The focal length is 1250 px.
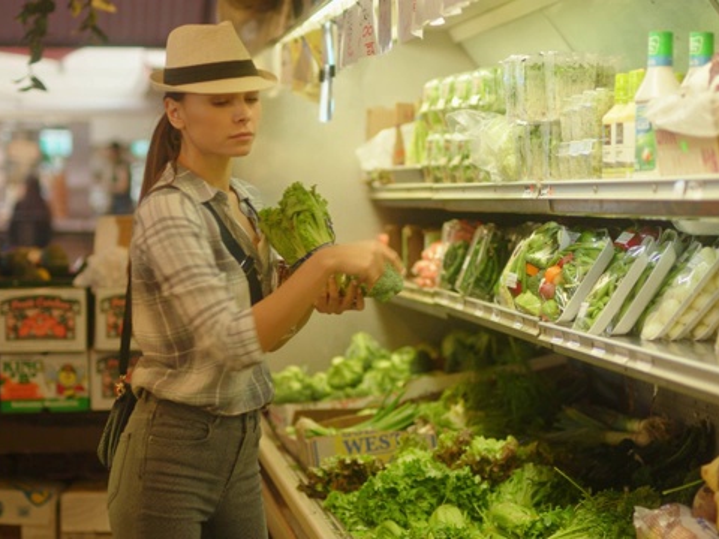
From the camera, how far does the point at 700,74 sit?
295 centimetres

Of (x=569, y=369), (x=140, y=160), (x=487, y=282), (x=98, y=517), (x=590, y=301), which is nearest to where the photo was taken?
(x=590, y=301)

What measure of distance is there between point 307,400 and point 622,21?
2574 mm

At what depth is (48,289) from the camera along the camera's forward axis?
21.4ft

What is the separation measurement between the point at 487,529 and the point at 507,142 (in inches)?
51.6

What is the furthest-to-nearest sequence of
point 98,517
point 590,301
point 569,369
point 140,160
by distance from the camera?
point 140,160 > point 98,517 > point 569,369 > point 590,301

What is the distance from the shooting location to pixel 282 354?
6.68 metres

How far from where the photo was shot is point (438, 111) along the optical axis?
17.5ft

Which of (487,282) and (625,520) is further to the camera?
(487,282)

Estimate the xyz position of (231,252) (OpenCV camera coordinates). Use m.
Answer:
(-0.34, -0.05, 3.35)

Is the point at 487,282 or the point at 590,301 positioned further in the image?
the point at 487,282

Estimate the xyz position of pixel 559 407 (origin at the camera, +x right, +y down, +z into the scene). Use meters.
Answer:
(0.85, 0.59, 5.28)

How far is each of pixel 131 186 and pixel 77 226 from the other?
2.04 m

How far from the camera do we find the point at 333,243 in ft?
12.1

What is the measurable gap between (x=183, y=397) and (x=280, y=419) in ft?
8.52

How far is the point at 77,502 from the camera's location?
22.2ft

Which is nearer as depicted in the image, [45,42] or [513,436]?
[513,436]

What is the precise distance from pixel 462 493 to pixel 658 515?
1.04 meters

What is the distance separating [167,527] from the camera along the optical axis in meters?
3.28

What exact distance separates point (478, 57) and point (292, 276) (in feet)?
11.2

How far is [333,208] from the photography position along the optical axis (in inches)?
262

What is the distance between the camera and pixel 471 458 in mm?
4660

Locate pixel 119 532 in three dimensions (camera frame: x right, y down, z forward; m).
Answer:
(-0.65, 0.71, 3.39)
